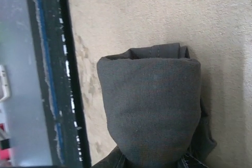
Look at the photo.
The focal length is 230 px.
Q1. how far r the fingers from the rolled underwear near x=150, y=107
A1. About 2 in.

